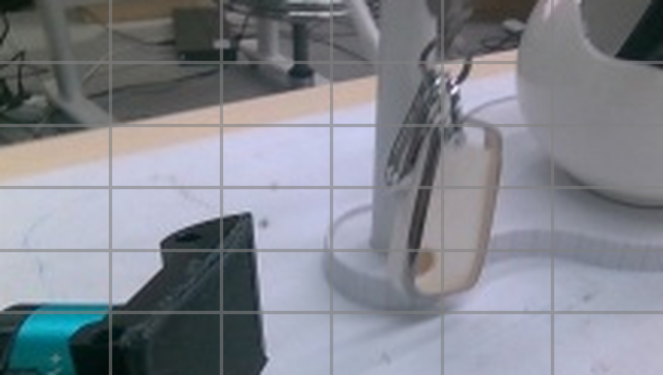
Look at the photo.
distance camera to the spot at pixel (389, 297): 10.2 in.
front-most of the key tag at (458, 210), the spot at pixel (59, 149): The key tag at (458, 210).
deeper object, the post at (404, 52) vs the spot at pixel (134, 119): The spot at pixel (134, 119).
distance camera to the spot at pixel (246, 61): 86.5 in.
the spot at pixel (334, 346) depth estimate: 9.7 in.
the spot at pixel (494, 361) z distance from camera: 9.3 in.
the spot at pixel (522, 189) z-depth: 12.5 in.
